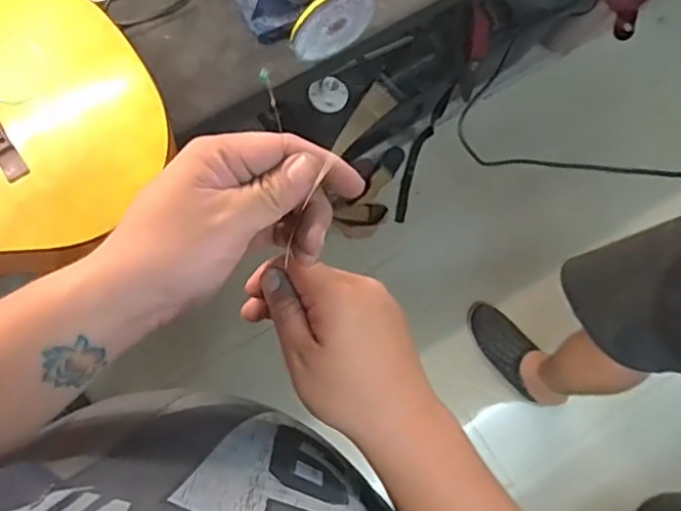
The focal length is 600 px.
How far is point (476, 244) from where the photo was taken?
5.144 ft

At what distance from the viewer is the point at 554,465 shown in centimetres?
155.9

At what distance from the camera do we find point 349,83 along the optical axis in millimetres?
1284

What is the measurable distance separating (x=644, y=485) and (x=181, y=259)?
151.8cm

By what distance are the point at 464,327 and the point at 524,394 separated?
21.8 centimetres

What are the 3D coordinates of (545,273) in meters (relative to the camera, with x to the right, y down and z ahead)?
(0.464, 0.043, 1.501)

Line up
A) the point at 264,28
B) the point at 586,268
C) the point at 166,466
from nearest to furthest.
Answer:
the point at 166,466, the point at 264,28, the point at 586,268

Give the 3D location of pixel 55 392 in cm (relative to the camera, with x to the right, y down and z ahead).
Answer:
(-16.0, 7.7, 31.7)

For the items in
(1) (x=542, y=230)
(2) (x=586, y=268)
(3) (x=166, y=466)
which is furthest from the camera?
(1) (x=542, y=230)

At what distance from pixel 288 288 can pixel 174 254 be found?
102mm

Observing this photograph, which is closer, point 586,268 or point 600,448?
point 586,268

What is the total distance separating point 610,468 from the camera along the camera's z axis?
1.52 meters

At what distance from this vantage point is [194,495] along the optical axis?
30.3cm

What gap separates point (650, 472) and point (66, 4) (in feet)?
4.99

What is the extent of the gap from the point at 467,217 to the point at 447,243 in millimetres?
81

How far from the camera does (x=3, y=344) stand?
0.968 feet

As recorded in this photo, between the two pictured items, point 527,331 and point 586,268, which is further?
point 527,331

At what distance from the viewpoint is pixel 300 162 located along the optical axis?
319 mm

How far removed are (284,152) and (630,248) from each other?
71.0 centimetres

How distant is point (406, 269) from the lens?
161.8cm

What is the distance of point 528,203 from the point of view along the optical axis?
4.938ft

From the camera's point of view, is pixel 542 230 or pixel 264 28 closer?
pixel 264 28

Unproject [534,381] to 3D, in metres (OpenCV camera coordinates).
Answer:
(0.454, 0.305, 1.553)
